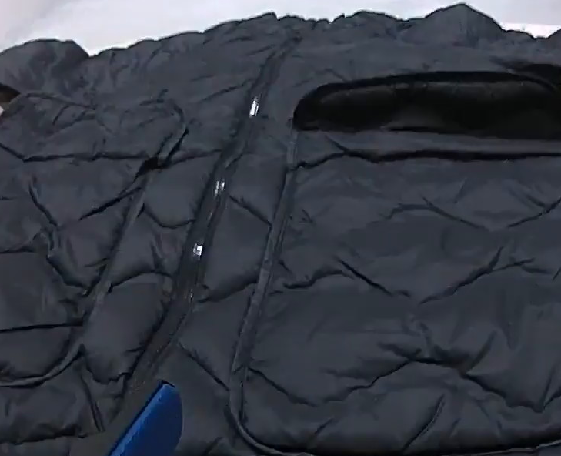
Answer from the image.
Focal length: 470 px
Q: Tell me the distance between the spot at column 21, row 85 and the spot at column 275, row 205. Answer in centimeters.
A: Roughly 34.9 centimeters.
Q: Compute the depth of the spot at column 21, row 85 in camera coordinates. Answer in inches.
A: The depth is 17.5 inches.
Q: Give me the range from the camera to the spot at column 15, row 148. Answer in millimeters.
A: The spot at column 15, row 148 sits about 373 millimeters away.
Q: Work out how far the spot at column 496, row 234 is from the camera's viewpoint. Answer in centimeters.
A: The depth is 25.0 centimeters.
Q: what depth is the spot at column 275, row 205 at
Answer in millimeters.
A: Its depth is about 296 millimeters.
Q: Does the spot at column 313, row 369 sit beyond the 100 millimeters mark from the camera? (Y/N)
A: Y.
